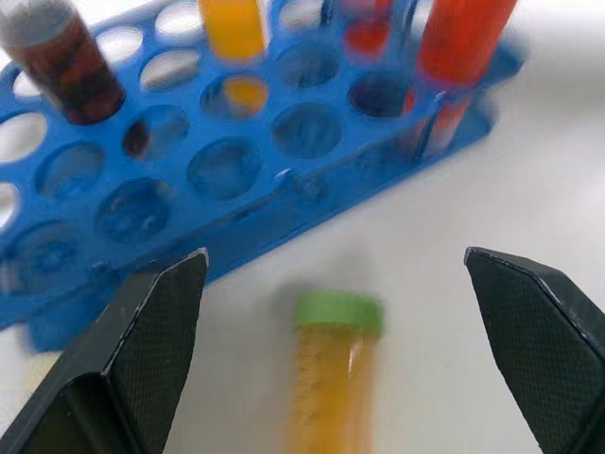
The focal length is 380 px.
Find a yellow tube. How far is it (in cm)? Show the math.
Pixel: (338, 323)
Opposite edges: (297, 371), (372, 376)
Apparent size = sqrt((372 - 297)^2 + (376 - 371)^2) = 75 px
True size ≈ 2.6 cm
Depth = focal length * true size / apparent size = 380 * 2.6 / 75 = 13.2 cm
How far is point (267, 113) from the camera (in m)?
0.157
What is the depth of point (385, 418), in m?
0.134
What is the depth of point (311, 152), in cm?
14.9
